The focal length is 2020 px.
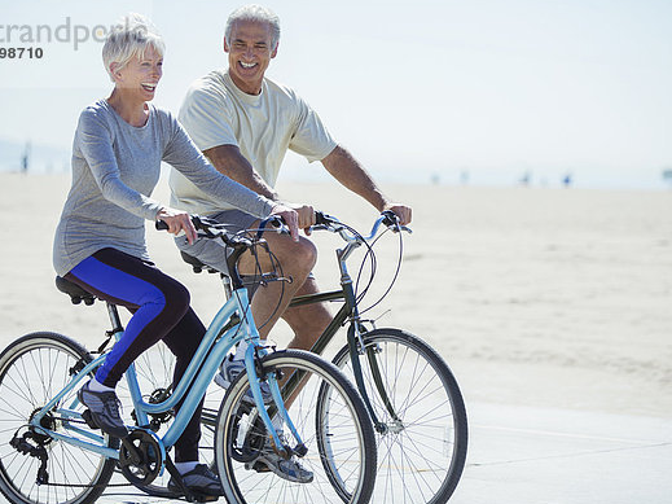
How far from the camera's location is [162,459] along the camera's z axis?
299 inches

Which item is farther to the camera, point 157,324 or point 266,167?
point 266,167

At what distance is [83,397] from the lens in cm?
770

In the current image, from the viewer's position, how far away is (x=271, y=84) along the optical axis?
944 centimetres

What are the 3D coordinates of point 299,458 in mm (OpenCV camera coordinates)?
(-133, 755, 7427)

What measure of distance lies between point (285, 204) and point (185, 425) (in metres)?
0.95

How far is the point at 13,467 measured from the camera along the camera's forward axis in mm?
8947

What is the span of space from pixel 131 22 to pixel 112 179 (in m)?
0.64

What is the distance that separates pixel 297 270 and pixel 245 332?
1.12 metres

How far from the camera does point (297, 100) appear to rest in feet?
31.3

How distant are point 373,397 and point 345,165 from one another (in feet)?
5.86

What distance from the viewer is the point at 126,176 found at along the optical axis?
7674 millimetres

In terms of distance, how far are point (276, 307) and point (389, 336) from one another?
715mm

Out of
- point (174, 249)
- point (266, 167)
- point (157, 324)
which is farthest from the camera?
point (174, 249)

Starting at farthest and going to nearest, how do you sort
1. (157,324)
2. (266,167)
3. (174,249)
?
(174,249), (266,167), (157,324)

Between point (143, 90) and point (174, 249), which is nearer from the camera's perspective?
point (143, 90)

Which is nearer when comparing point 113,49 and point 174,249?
point 113,49

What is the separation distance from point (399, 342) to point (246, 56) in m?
1.67

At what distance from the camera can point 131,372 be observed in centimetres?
795

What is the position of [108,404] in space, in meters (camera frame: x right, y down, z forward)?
(-0.86, 0.58, 7.65)

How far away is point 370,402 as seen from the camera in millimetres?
7935

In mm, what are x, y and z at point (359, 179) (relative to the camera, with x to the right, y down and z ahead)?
(109, -339, 9476)

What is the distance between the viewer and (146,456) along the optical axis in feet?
25.2
